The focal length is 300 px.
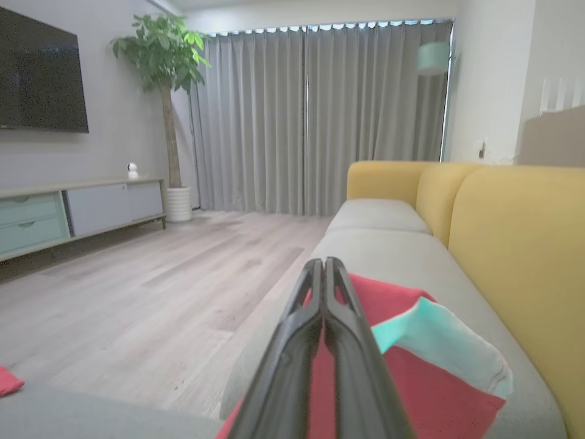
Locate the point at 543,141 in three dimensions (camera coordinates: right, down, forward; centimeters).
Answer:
(104.9, -33.3, 116.7)

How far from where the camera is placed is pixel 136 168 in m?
2.868

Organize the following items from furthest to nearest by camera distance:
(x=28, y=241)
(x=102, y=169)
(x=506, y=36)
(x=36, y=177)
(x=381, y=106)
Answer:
(x=381, y=106) → (x=102, y=169) → (x=36, y=177) → (x=28, y=241) → (x=506, y=36)

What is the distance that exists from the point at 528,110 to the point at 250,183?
307.4 cm

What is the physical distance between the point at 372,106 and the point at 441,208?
2264mm

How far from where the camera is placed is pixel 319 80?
11.420 feet

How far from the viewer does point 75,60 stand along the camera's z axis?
7.898 feet

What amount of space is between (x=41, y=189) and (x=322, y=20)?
3040 millimetres

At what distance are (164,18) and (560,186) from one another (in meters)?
3.425

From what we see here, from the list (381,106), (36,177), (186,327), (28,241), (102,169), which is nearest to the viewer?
(186,327)

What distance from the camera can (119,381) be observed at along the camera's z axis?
0.966 metres

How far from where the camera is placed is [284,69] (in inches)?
140.40

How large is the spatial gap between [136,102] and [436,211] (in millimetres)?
2962

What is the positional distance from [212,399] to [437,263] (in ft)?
2.683

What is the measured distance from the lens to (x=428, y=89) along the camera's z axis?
3.199 meters

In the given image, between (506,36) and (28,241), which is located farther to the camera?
(28,241)

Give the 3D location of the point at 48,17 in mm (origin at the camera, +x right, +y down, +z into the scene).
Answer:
(-1732, -1432, 2295)

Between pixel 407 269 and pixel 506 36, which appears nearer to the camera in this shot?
pixel 407 269

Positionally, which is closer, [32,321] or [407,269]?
[407,269]

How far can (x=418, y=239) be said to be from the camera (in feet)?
4.077

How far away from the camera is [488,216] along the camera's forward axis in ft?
2.890

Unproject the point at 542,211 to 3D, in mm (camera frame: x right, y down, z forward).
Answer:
(537, -19, 593)

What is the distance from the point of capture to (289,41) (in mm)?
3499
